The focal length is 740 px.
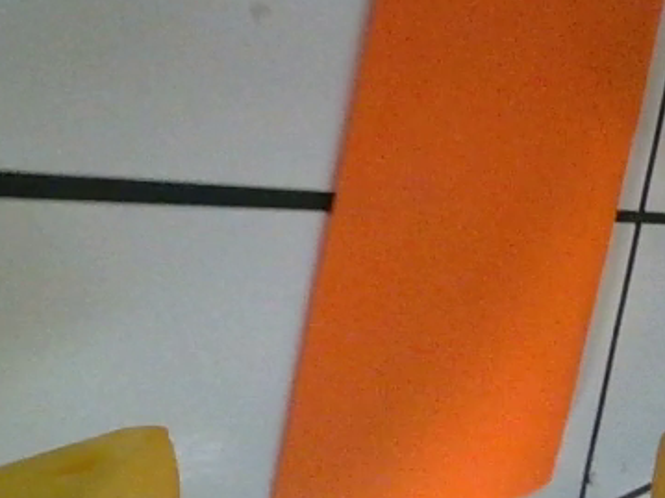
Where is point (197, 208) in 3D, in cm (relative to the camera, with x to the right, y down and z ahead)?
(-2.2, -0.7, 12.3)

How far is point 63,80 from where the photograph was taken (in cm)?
10.4

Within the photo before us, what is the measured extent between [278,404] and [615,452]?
147mm

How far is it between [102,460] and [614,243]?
16.6 centimetres

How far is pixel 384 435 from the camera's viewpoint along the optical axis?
16.5cm

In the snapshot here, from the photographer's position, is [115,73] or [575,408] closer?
[115,73]

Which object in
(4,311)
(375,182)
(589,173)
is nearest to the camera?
(4,311)

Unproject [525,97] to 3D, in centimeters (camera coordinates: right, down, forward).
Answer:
(4.5, -3.6, 16.7)

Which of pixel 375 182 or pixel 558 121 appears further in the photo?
pixel 558 121

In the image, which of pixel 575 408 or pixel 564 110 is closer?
pixel 564 110

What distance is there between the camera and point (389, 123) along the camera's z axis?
143 millimetres

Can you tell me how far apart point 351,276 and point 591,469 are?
0.134 metres

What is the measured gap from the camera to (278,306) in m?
0.138

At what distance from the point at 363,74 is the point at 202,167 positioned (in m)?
0.036

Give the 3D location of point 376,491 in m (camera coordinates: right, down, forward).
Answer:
(0.010, 0.054, 0.168)

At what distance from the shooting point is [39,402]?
0.115m

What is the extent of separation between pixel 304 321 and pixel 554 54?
88mm

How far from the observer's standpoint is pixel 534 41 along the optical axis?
0.164 metres

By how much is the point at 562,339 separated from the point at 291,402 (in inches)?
3.58

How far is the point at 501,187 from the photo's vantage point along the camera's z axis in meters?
0.169

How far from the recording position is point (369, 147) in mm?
141

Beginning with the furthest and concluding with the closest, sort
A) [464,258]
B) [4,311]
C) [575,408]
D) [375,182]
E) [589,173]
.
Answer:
1. [575,408]
2. [589,173]
3. [464,258]
4. [375,182]
5. [4,311]

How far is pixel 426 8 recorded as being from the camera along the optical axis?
0.141 m
